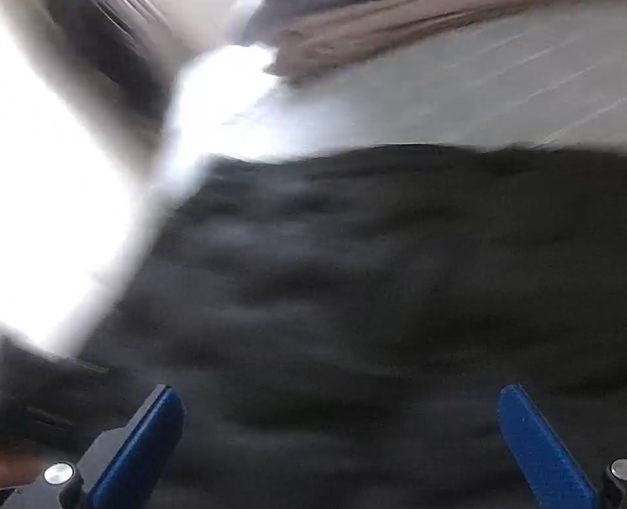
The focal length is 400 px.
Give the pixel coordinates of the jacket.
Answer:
(471, 332)

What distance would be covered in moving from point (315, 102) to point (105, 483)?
617 millimetres

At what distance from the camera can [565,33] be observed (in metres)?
0.403

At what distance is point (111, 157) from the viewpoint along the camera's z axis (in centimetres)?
177.5

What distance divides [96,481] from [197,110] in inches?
43.44

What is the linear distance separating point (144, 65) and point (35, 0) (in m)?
0.765

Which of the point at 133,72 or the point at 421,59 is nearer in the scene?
the point at 421,59

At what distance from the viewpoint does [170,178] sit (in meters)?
0.771

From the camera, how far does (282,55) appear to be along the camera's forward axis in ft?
2.047

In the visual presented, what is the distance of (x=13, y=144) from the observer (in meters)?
1.216

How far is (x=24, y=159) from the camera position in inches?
49.48

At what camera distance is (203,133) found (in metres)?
0.853

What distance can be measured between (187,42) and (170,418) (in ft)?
6.699

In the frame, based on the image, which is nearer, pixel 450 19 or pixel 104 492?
pixel 104 492

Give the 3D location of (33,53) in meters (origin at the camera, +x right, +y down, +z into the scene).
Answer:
(-1.335, -0.968, 1.400)

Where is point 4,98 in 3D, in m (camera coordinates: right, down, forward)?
(-1.270, -0.654, 1.206)

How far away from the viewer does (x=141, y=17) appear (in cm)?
161.1
